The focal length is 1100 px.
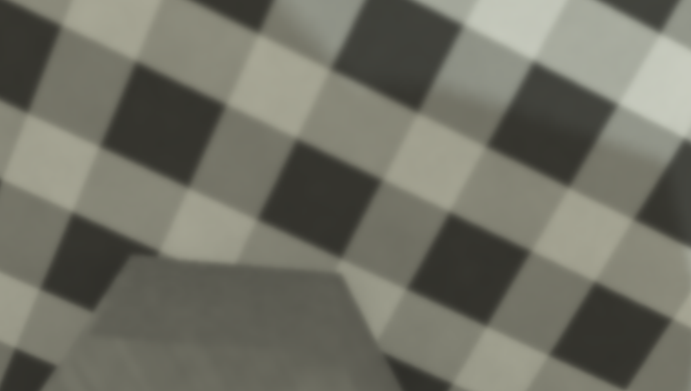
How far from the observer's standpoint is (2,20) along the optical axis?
10.9 cm

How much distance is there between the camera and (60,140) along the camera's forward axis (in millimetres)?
113

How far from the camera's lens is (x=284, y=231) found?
115 mm

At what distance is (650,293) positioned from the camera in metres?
0.117
